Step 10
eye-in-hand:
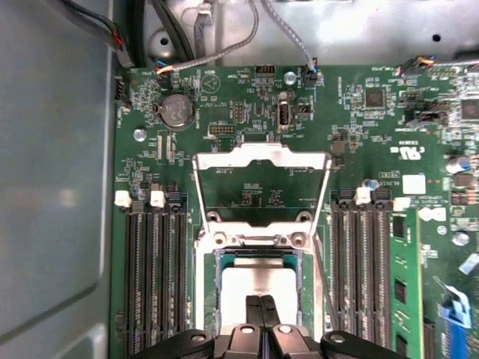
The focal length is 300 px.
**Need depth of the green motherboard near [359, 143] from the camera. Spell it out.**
Eighteen centimetres.

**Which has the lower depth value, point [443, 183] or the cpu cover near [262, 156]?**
The cpu cover near [262, 156].

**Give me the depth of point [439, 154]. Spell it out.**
Eighteen centimetres.

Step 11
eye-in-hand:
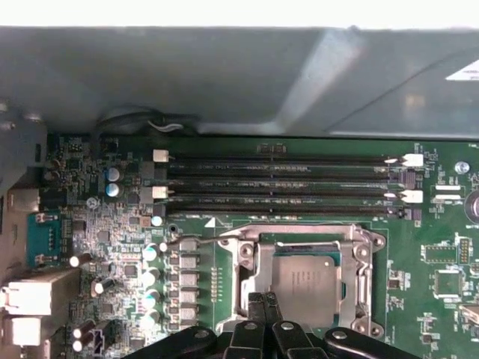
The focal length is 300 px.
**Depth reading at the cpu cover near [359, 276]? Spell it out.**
Eighteen centimetres.

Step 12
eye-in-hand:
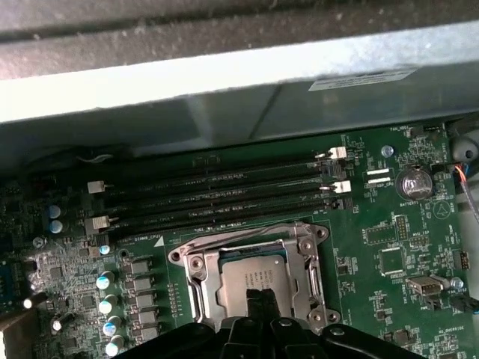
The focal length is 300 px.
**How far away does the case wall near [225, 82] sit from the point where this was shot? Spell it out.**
Four centimetres.

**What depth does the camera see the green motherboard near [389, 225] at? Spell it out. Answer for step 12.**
Twenty centimetres.

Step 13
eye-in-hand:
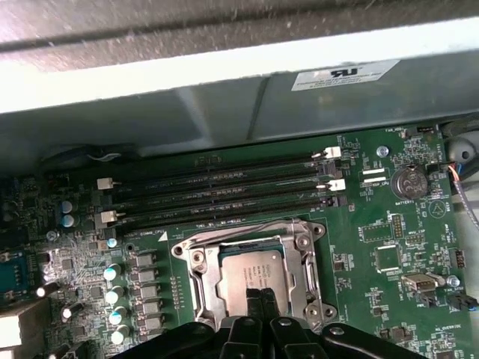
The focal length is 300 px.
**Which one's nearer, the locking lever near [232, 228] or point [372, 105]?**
Point [372, 105].

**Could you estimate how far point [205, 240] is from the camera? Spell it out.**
Twenty centimetres.

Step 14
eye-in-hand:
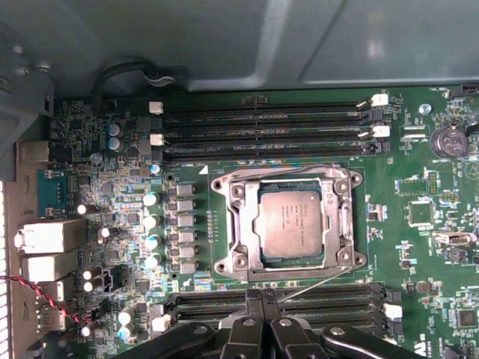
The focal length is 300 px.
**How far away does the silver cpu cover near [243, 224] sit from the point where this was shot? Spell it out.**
Twenty centimetres.

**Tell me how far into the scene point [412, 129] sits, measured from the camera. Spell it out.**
Twenty-one centimetres.

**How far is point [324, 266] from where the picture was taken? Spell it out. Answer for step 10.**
Eighteen centimetres.

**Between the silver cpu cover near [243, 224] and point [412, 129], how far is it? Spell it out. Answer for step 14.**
Fourteen centimetres.

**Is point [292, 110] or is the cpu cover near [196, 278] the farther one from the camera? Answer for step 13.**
The cpu cover near [196, 278].

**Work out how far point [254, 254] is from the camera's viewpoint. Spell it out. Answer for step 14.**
Nineteen centimetres.

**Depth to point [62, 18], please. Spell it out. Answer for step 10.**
Fourteen centimetres.

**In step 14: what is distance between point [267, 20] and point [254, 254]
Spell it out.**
Fourteen centimetres.

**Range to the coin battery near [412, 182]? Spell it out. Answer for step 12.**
Nineteen centimetres.

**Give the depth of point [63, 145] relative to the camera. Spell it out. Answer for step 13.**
Fifteen centimetres.

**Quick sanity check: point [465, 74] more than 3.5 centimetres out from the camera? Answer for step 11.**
Yes.

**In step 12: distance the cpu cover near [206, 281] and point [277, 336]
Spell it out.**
Nine centimetres.

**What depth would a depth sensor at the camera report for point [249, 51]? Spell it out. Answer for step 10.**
Twenty centimetres.

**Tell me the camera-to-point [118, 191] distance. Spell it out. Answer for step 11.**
Eighteen centimetres.

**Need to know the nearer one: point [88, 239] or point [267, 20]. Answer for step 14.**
Point [267, 20].

